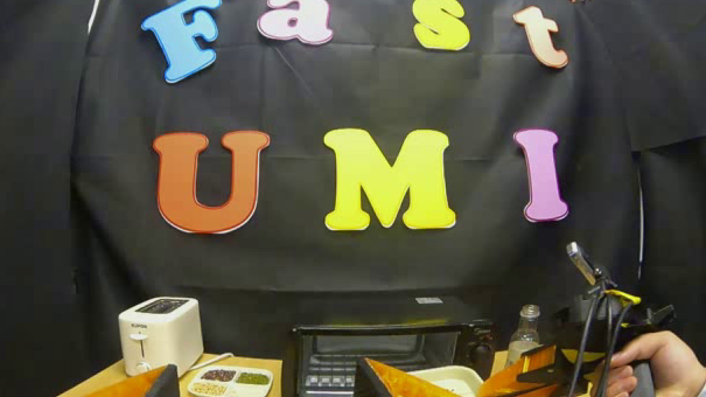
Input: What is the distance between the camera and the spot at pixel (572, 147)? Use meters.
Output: It's roughly 0.972m from the lens.
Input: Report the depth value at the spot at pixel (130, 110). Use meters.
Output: Estimated at 0.854m.
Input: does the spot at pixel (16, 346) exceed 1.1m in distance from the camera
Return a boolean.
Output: False
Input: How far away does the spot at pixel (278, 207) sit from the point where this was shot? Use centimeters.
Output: Around 88.8cm.
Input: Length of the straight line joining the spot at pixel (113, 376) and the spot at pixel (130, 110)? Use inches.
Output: It comes to 30.1in.
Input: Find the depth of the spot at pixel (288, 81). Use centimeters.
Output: The depth is 93.3cm.
